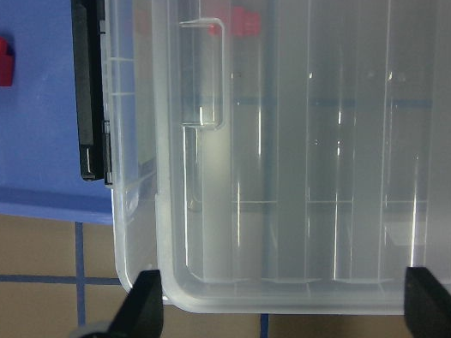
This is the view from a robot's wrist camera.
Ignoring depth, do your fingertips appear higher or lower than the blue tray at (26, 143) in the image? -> Lower.
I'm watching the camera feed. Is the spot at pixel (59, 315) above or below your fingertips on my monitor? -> Below.
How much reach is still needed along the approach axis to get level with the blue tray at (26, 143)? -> 33.0 centimeters.
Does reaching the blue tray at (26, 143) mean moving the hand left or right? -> Left.
